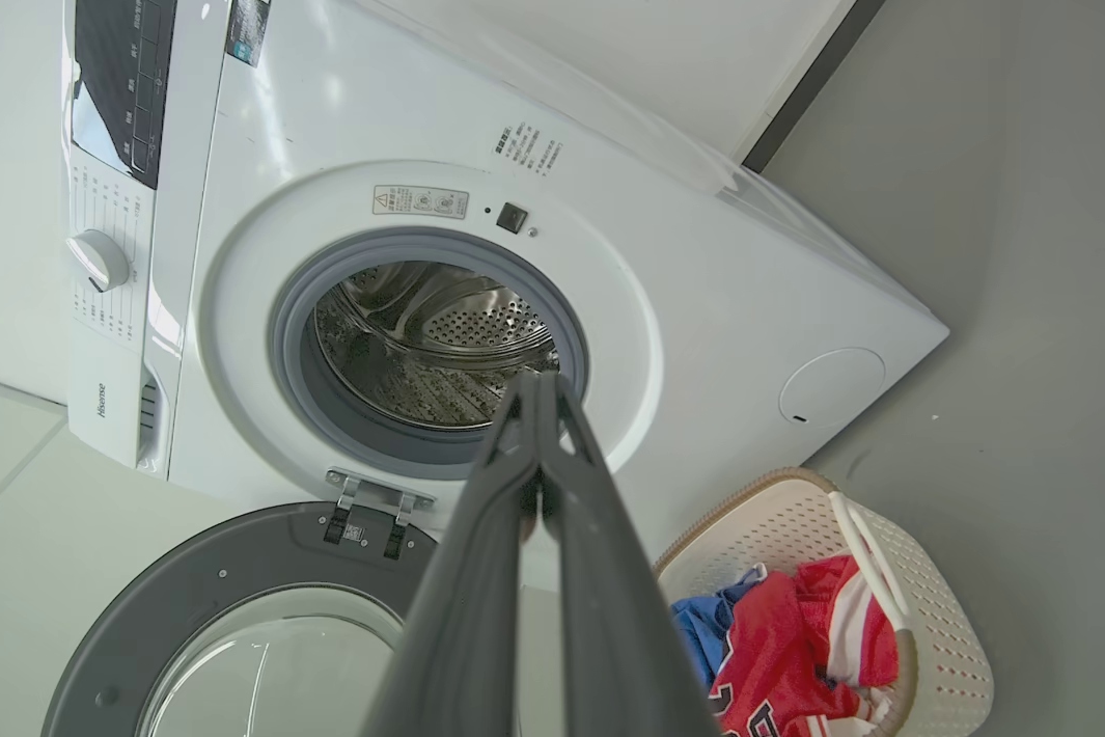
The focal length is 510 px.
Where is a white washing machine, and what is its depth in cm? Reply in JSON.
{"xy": [381, 228], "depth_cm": 45.8}
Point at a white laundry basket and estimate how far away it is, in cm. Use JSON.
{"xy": [791, 522], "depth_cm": 55.0}
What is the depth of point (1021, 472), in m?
0.44
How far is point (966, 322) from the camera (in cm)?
53.4
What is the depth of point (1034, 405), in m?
0.45
